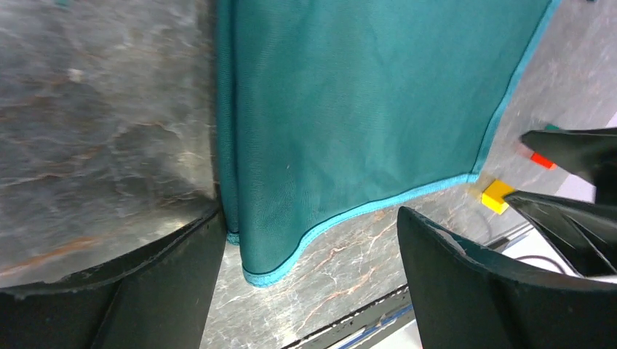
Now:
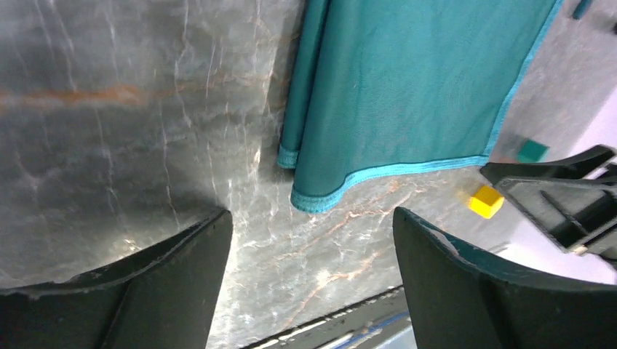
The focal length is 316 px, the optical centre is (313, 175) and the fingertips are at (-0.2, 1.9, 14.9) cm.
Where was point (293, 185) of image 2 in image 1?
[242, 264]
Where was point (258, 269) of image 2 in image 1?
[249, 312]
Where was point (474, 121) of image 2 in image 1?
[458, 141]
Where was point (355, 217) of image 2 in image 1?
[341, 250]
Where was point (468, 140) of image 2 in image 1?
[454, 160]
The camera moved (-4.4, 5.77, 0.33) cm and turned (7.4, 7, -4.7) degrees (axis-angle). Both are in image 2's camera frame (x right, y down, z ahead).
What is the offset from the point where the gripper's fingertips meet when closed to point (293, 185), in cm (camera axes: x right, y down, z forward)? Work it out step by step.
In image 1: (242, 264)
Lens distortion: small
Without the rotation = (242, 264) rotated by (-7.4, -7, 4.7) degrees = (186, 306)
Disparity in y = 306 - 185 = 121 px
Pixels from centre = 306 - 175 = 131 px
Depth = (focal length × move down - pixels from centre × move ahead) / disparity = (316 × 5.77 - 131 × 0.33) / 121 = (1823.32 - 43.23) / 121 = 1780.09 / 121 = 14.7 cm
Right of the camera = (x - centre x) × depth / focal length = (293 - 313) × 14.7 / 316 = -0.9 cm
Down from the camera = (y - centre y) × depth / focal length = (185 - 175) × 14.7 / 316 = 0.5 cm
From the fingertips = (right, down, depth) - fingertips = (-0.9, 0.5, 14.7) - (-0.2, 1.9, 14.9) = (-0.7, -1.4, -0.2) cm
Between the fingers? maybe
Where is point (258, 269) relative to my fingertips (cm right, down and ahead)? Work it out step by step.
In image 1: (249, 312)
Lens distortion: small
Without the rotation = (249, 312) rotated by (-7.4, -7, 4.7) degrees = (187, 362)
Disparity in y = 362 - 269 = 93 px
Pixels from centre = 362 - 175 = 187 px
Depth = (focal length × move down - pixels from centre × move ahead) / disparity = (316 × 5.77 - 187 × 0.33) / 93 = (1823.32 - 61.71) / 93 = 1761.61 / 93 = 18.9 cm
Right of the camera = (x - centre x) × depth / focal length = (258 - 313) × 18.9 / 316 = -3.3 cm
Down from the camera = (y - centre y) × depth / focal length = (269 - 175) × 18.9 / 316 = 5.6 cm
From the fingertips = (right, down, depth) - fingertips = (-3.3, 5.6, 18.9) - (-0.2, 1.9, 14.9) = (-3.1, 3.7, 4.0) cm
Between the fingers? no
